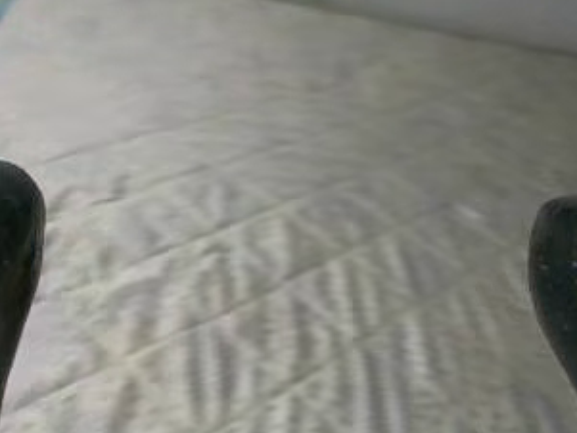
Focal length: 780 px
From this vantage point, how far off is the spot at pixel (330,240), in centimetres? Round it. Write numbers in words.
Answer: eighty-one centimetres
camera to the spot at pixel (8,62) distance pls
(Unit: centimetres) Round it. Write numbers in words.
Answer: ninety-eight centimetres
Estimate the distance from the camera to the spot at pixel (148,108). (Unit: centimetres) Round it. Write numbers in words.
Answer: ninety-six centimetres
